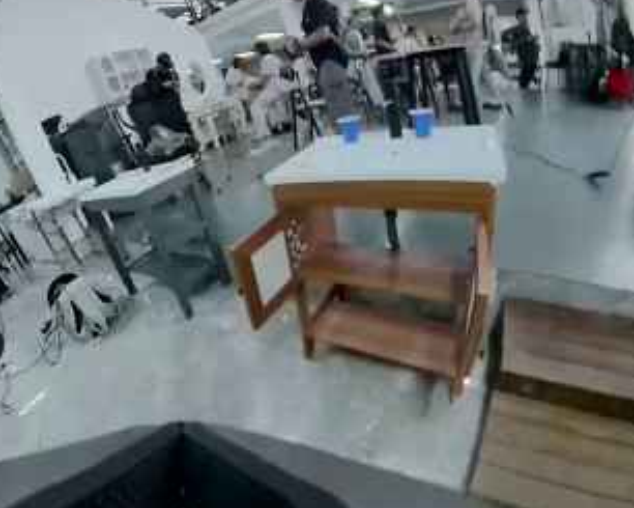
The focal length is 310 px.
distance from camera to point (127, 206) = 1.29 meters.
point (237, 208) range from camera = 2.26 meters.
point (36, 86) vs point (202, 283) nearer = Point (202, 283).
camera-to-point (197, 191) distance = 1.55 meters.
depth margin point (17, 117) over point (363, 274) = 0.90 meters.
